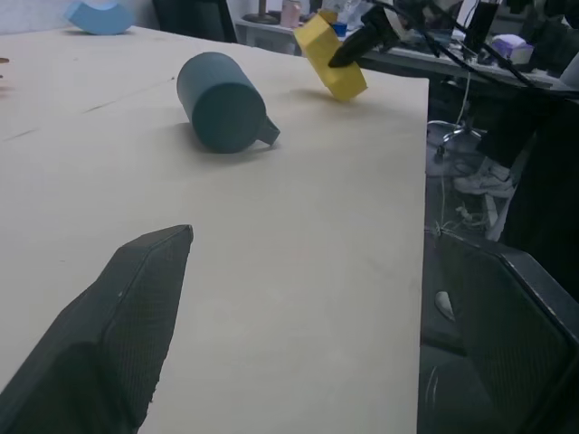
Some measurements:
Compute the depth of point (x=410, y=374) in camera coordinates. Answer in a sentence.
From the viewpoint of this photo, point (x=410, y=374) is 18.2 cm away.
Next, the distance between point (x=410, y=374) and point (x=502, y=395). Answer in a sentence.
The segment joining point (x=410, y=374) and point (x=502, y=395) has a length of 12.4 cm.
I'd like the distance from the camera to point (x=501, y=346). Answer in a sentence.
From where the picture was taken, point (x=501, y=346) is about 7.0 cm away.
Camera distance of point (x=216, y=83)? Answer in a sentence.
Along the camera's viewing axis, point (x=216, y=83) is 31.2 cm out.
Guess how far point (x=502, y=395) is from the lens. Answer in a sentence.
The estimated depth of point (x=502, y=395) from the camera is 6.9 cm.
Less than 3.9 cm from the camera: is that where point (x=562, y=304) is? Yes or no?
no
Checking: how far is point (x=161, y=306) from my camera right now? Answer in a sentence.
From the viewpoint of this photo, point (x=161, y=306) is 7.7 cm away.
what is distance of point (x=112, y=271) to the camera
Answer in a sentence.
In camera coordinates, point (x=112, y=271) has a depth of 6.8 cm.
